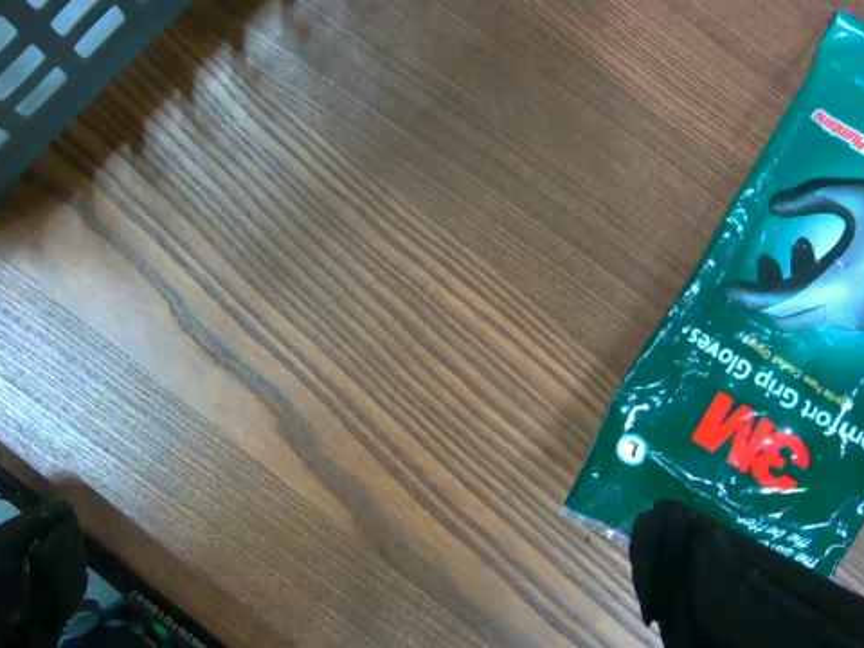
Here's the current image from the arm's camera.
By how much should the gripper move forward to bring its tips level with the packet (mm)? A rough figure will do. Format: JSON -> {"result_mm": 167}
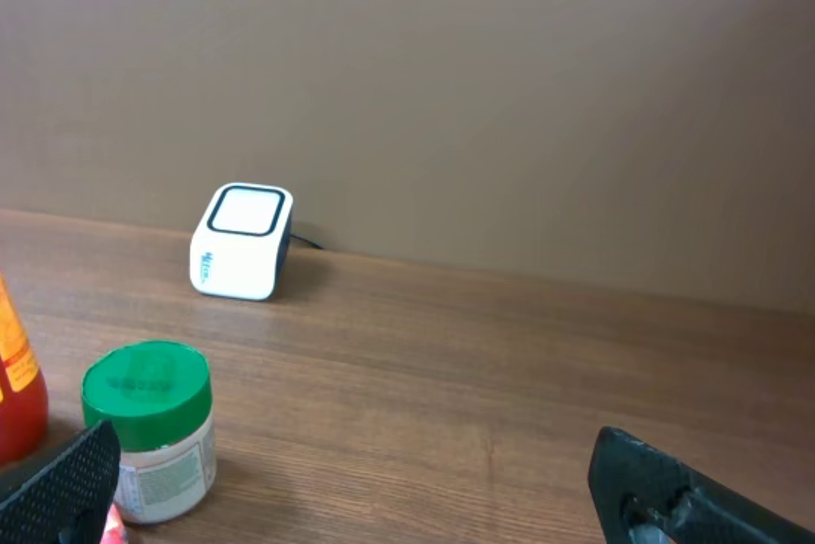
By how much should the gripper move forward to bring its tips level with the jar at (145, 387) (mm)? A rough figure will do. Format: JSON -> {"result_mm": 133}
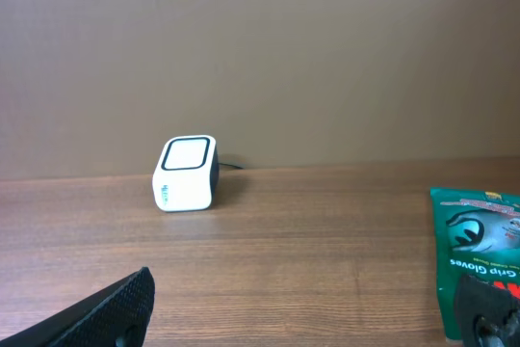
By how much should the gripper move forward to bring its tips level with the packet at (492, 245) (mm)? A rough figure will do. Format: JSON -> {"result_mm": 227}
